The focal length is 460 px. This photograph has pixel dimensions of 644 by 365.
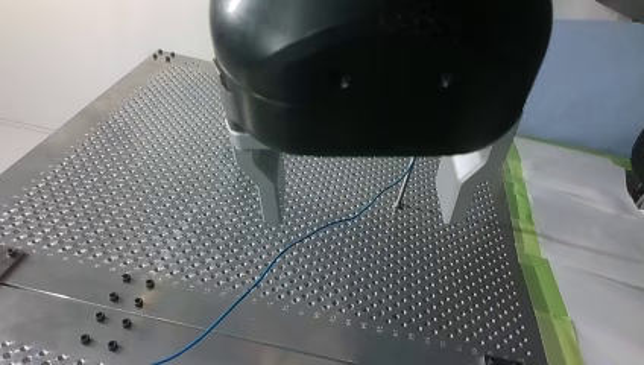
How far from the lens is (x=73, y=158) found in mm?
729

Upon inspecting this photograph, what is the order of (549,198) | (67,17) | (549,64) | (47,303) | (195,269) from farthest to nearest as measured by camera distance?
(67,17) → (549,64) → (549,198) → (195,269) → (47,303)

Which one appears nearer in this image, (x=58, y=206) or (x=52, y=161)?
(x=58, y=206)

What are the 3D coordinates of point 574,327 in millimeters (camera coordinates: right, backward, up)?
(338, -633, -179)

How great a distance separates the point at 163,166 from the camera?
0.755 metres

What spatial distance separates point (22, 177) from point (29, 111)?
1.427m

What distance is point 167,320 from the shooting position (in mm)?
531

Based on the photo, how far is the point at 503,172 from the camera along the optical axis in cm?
92.9

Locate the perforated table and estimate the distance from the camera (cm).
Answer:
(113, 189), 69.0 cm

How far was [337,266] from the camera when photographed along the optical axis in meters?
0.644

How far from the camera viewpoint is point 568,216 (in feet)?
2.814

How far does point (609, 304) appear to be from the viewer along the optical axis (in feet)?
2.244

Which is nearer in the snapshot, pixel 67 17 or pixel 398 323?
pixel 398 323

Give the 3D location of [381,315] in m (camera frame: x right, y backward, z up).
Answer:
(0.070, -0.590, -0.151)

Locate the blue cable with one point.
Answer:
(304,236)

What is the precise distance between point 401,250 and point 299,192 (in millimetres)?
192

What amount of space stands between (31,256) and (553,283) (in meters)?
0.716

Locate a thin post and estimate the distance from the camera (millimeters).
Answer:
(403, 187), 762 millimeters

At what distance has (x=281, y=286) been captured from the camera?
59.8 centimetres

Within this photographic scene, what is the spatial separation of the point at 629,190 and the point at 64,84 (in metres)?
1.858
